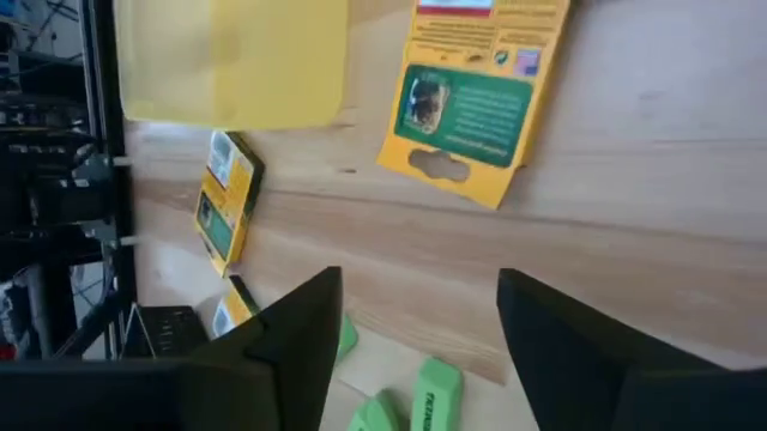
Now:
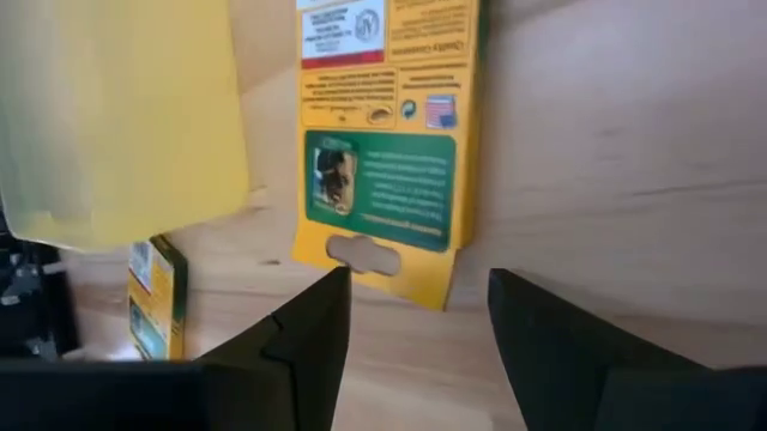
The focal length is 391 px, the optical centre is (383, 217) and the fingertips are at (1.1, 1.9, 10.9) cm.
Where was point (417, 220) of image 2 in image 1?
[489, 143]
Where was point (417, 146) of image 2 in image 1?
[502, 87]
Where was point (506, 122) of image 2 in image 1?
[573, 79]
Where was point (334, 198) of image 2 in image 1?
[423, 120]
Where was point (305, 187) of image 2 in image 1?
[398, 109]
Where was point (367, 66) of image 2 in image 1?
[473, 19]
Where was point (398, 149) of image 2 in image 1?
[486, 87]
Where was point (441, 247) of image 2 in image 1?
[505, 164]
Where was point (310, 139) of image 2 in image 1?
[412, 71]
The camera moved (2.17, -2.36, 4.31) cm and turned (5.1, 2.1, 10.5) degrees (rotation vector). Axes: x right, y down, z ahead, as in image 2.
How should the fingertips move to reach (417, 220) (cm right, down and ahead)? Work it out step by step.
In image 1: (489, 143)
Lens distortion: small
Without the rotation = (489, 143) rotated by (-5.1, -2.1, -10.5) degrees = (461, 163)
Parallax in y = 163 - 220 = -57 px
Pixels from centre = 163 - 217 = -54 px
Depth = (focal length · move down - pixels from centre · move ahead) / parallax = (391 · (-2.36) - (-54) · 4.31) / (-57) = (-922.76 - (-232.74)) / (-57) = -690.02 / (-57) = 12.1 cm
Right of the camera = (x - centre x) · depth / focal length = (417 - 383) · 12.1 / 391 = 1.1 cm
Down from the camera = (y - centre y) · depth / focal length = (220 - 217) · 12.1 / 391 = 0.1 cm
Offset = (right, down, depth) - fingertips = (1.1, 0.1, 12.1) - (1.1, 1.9, 10.9) = (0.0, -1.8, 1.2) cm
Would the fingertips close on that exact spot? no
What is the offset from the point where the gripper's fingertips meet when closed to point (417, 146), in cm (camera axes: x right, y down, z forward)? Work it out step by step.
In image 1: (502, 87)
Lens distortion: small
Without the rotation = (502, 87) rotated by (-5.1, -2.1, -10.5) degrees = (462, 108)
Parallax in x = 462 - 417 = 45 px
Pixels from centre = 462 - 383 = 79 px
Depth = (focal length · move right - pixels from centre · move ahead) / parallax = (391 · 2.17 - 79 · 4.31) / 45 = (848.47 - 340.49) / 45 = 507.98 / 45 = 11.3 cm
Right of the camera = (x - centre x) · depth / focal length = (417 - 383) · 11.3 / 391 = 1.0 cm
Down from the camera = (y - centre y) · depth / focal length = (146 - 217) · 11.3 / 391 = -2.1 cm
Offset = (right, down, depth) - fingertips = (1.0, -2.1, 11.3) - (1.1, 1.9, 10.9) = (-0.1, -4.0, 0.4) cm
Would the fingertips close on that exact spot? no
